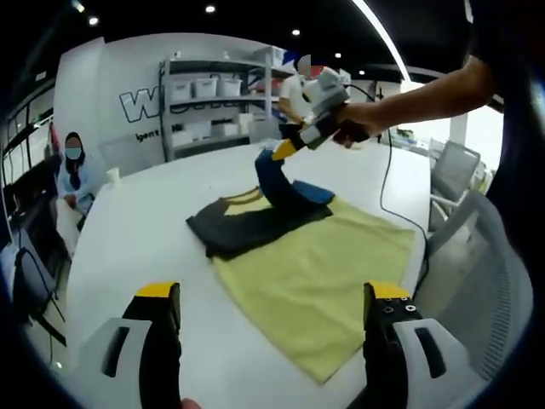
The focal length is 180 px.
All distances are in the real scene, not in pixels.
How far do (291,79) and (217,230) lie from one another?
172.0 centimetres

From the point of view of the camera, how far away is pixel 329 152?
1.06 m

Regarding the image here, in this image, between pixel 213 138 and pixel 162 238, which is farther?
pixel 213 138

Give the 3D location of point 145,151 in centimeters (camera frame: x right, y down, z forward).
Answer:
(-182.1, -73.6, 195.9)

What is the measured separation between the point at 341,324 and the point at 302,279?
3.49 inches

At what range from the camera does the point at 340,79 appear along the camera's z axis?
0.25 meters

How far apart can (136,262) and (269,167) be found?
0.31m

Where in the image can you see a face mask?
[74,153]

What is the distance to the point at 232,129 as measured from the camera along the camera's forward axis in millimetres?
2367

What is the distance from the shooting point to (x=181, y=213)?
0.41 m

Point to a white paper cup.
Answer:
[112,176]

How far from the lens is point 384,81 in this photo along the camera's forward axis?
12.862 ft

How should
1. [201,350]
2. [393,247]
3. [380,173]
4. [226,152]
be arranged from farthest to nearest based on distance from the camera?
[226,152] → [380,173] → [393,247] → [201,350]

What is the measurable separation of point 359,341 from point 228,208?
0.38 metres

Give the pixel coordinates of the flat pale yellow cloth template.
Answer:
[311, 277]

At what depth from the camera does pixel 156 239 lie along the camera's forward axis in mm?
314

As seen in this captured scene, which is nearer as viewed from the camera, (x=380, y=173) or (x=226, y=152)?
(x=380, y=173)

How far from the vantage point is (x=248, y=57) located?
247.1cm

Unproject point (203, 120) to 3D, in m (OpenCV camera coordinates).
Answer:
(-1.131, -1.297, 2.437)

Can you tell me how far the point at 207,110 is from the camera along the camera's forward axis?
2.43 meters

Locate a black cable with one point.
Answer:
(384,183)
